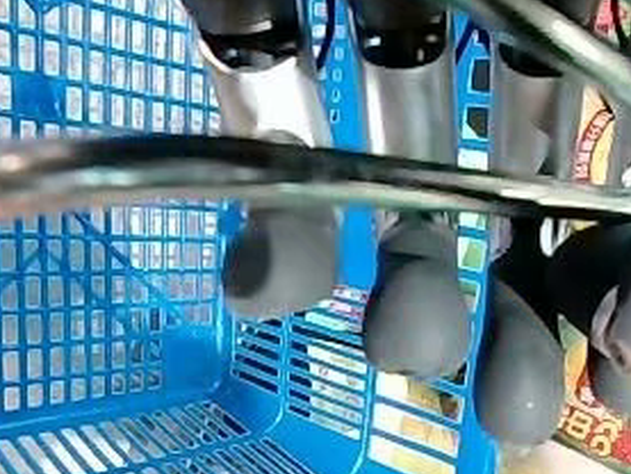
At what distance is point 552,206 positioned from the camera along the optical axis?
0.11m

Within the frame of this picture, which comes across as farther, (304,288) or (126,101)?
(126,101)

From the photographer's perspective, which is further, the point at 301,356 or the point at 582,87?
the point at 301,356

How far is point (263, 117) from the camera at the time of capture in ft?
0.42

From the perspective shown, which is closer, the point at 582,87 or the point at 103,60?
the point at 582,87

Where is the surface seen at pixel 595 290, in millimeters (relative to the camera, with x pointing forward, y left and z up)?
(113, -46, -8)

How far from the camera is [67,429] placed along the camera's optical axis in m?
0.40

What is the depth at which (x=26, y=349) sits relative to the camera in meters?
0.40

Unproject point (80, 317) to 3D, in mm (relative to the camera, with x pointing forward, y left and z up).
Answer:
(418, 128, -47)

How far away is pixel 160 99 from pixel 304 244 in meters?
0.33

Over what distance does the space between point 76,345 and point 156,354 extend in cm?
4.6

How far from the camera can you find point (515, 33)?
3.47 inches

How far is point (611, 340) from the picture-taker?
99mm

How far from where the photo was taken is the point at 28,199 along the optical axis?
0.07m

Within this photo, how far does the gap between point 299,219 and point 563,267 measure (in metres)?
0.05

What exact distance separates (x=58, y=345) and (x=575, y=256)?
344 millimetres

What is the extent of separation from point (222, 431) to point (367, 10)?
0.36 meters

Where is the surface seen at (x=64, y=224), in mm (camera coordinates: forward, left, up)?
(401, 127, 3)

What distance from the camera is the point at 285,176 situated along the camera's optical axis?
8.5 cm

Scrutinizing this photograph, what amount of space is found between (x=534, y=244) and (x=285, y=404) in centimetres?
32.6

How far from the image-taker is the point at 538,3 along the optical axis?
0.09 meters
